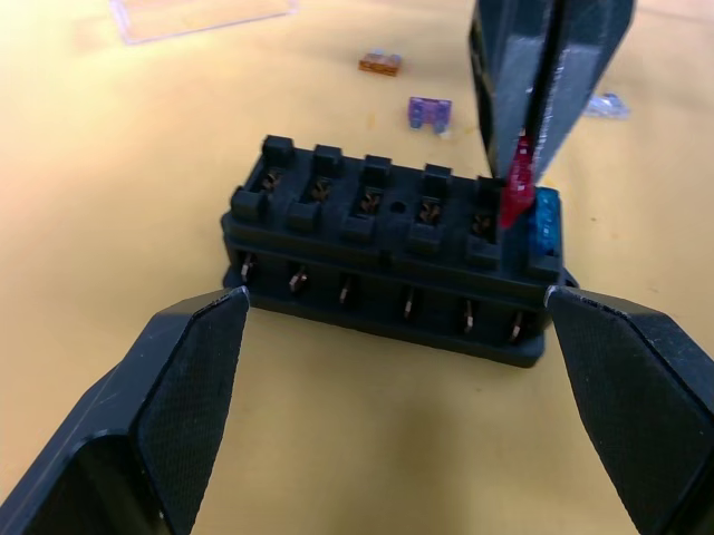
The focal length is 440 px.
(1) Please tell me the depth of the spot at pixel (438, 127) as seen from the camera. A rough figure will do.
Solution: Roughly 8 inches.
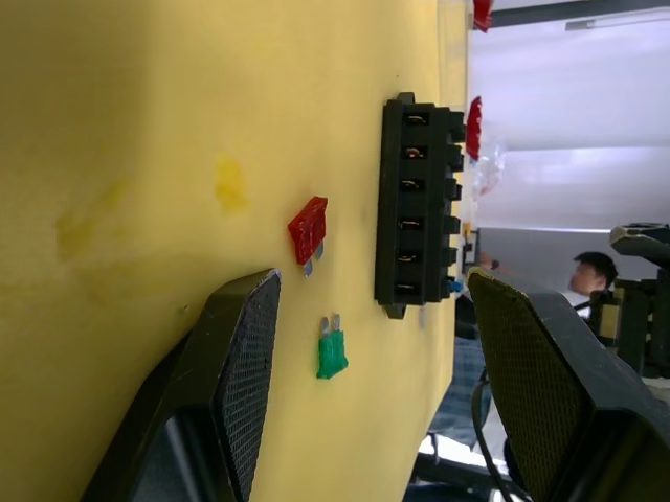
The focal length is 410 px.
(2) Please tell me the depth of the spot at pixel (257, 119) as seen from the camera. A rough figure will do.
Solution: Roughly 4 inches.
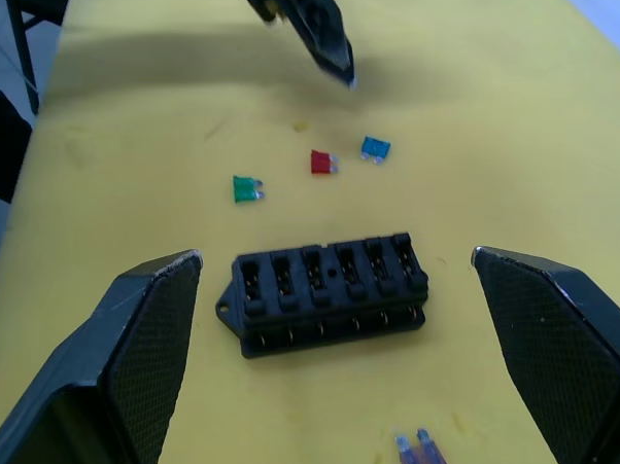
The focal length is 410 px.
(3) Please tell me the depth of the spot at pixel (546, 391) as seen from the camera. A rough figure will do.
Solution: Roughly 3 inches.
